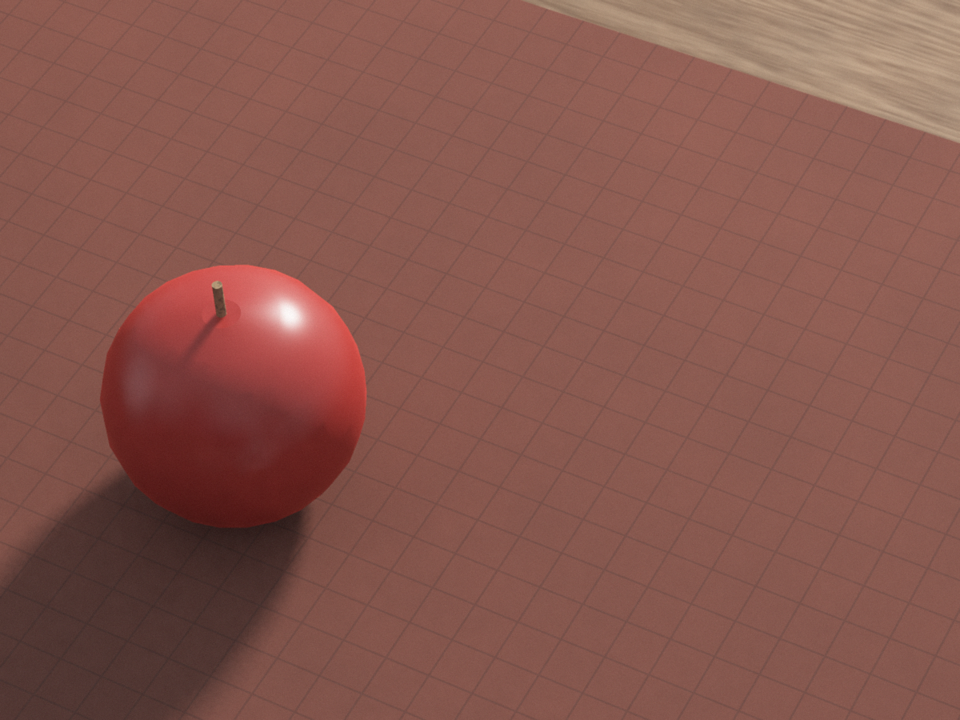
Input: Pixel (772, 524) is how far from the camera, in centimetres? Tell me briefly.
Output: Around 75.9 cm.
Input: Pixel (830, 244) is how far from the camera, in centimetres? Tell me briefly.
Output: Around 82.1 cm.
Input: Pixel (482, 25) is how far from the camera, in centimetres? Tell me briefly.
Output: Around 88.4 cm.
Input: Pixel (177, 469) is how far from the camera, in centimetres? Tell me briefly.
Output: Around 72.9 cm.
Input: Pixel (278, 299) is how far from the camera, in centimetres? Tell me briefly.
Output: Around 73.7 cm.
